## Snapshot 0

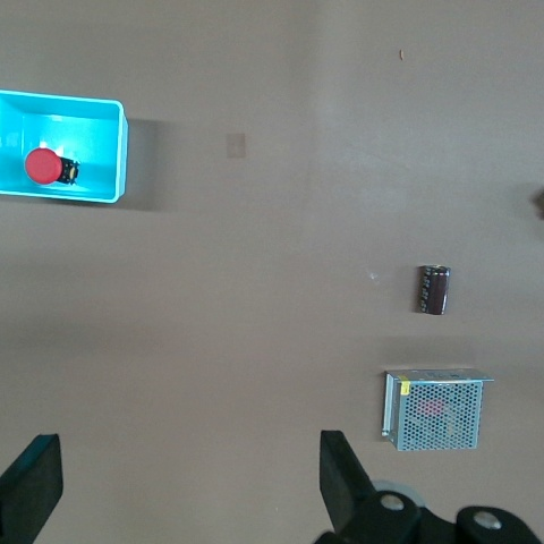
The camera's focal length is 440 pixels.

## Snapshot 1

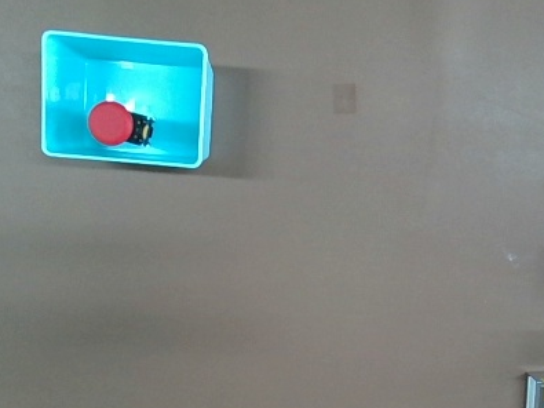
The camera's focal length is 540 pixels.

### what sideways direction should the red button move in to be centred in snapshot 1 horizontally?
Right

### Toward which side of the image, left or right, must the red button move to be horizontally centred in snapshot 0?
Right

